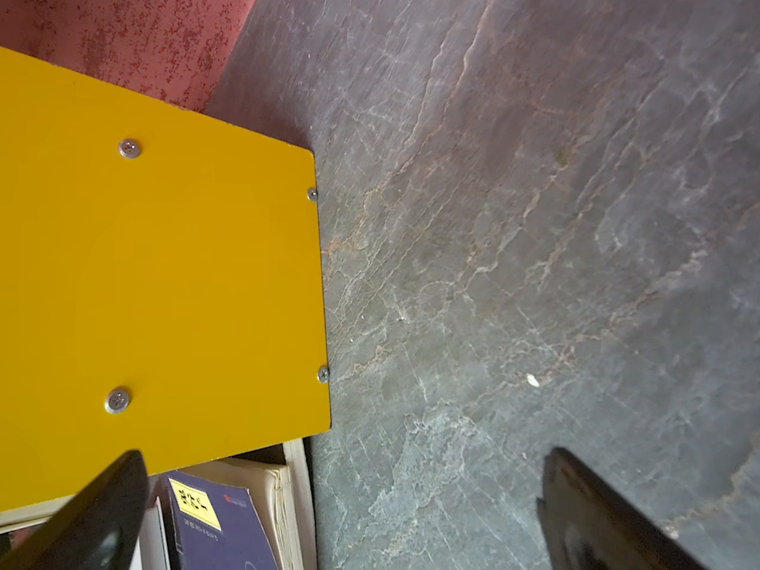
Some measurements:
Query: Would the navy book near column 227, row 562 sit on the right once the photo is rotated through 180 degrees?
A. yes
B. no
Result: A
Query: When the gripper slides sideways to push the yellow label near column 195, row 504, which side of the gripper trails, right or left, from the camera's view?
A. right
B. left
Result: A
